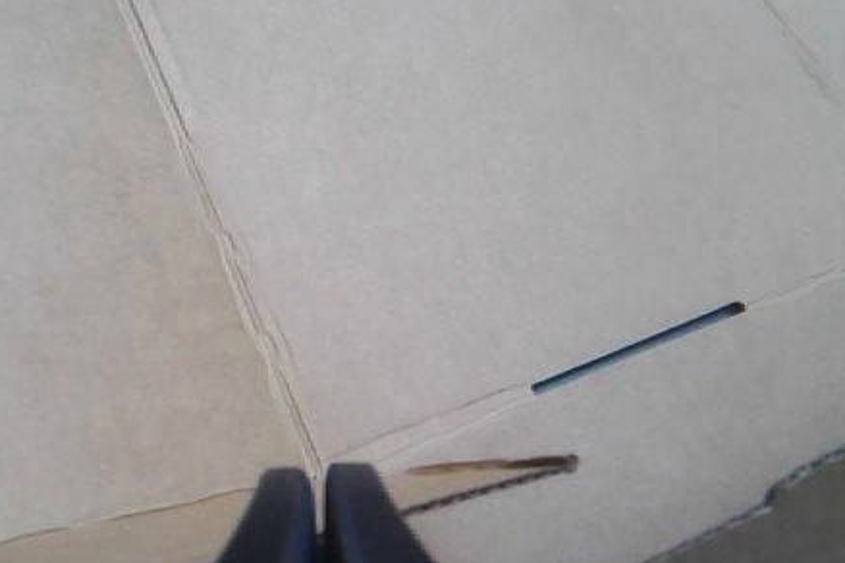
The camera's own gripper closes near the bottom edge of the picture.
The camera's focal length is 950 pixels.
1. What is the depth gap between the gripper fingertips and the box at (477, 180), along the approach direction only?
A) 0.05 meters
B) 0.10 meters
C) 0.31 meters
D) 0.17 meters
D
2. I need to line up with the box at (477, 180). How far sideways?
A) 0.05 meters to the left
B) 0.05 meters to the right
B
